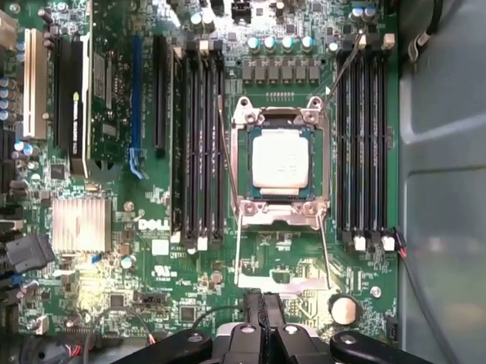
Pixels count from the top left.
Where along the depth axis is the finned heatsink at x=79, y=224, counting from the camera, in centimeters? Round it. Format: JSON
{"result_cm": 25}
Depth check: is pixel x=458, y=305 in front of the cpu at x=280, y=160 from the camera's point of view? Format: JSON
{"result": true}
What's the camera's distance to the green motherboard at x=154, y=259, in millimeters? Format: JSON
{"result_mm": 258}
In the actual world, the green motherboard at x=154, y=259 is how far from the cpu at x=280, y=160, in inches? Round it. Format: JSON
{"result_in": 5}
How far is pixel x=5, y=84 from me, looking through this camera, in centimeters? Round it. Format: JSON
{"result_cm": 26}
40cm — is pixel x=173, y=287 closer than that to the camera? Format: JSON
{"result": true}
